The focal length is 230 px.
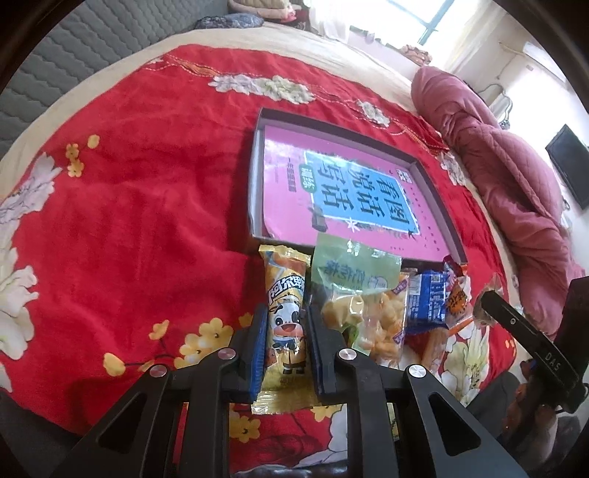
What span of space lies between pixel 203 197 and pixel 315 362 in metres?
0.188

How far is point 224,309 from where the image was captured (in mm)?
157

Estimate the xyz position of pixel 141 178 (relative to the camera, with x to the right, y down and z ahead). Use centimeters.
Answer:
(-15.7, -7.8, 19.6)

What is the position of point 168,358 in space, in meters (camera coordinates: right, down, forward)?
(-0.083, 0.073, 0.127)

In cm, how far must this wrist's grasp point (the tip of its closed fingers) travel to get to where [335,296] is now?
4.6

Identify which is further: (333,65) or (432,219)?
(333,65)

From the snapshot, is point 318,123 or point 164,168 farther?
point 318,123

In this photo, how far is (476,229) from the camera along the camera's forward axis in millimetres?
372

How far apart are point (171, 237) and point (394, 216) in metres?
0.269

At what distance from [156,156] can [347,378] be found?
26.5cm

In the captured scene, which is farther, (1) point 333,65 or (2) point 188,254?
(1) point 333,65

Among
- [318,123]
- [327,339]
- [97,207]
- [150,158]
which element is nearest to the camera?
[327,339]

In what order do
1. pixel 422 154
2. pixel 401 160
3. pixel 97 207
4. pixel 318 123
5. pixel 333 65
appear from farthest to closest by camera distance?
1. pixel 333 65
2. pixel 422 154
3. pixel 401 160
4. pixel 318 123
5. pixel 97 207

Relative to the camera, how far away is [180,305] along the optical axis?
146mm

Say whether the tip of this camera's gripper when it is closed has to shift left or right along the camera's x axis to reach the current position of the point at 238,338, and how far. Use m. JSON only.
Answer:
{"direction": "left", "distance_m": 0.021}

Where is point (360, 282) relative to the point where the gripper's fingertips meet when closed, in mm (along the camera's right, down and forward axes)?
(56, -10, 42)

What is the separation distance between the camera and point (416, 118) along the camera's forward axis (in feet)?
1.596

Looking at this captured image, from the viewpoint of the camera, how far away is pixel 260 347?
8.7cm

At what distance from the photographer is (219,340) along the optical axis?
14.6 cm

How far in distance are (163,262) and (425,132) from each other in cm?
64.6

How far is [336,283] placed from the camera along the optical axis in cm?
16.7

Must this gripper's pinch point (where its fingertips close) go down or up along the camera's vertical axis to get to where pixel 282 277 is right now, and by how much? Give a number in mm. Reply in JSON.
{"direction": "up", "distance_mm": 20}

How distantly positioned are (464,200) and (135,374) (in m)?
0.667

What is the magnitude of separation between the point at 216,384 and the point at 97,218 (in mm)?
188

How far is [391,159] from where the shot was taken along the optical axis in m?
0.358

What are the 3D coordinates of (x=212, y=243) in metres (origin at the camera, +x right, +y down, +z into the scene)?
(-0.063, -0.007, 0.178)

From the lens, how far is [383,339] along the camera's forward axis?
0.525 feet
